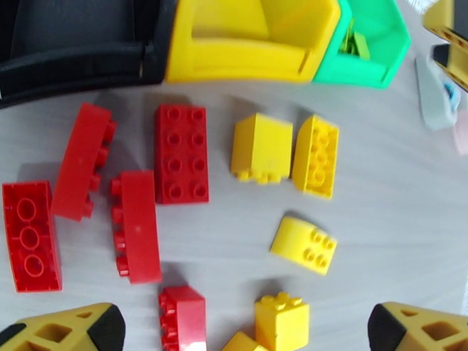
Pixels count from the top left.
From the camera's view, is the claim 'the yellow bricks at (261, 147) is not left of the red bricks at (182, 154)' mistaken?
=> no
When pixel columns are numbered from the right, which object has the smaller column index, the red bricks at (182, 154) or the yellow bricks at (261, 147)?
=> the yellow bricks
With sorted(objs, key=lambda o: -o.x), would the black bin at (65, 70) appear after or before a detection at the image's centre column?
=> after
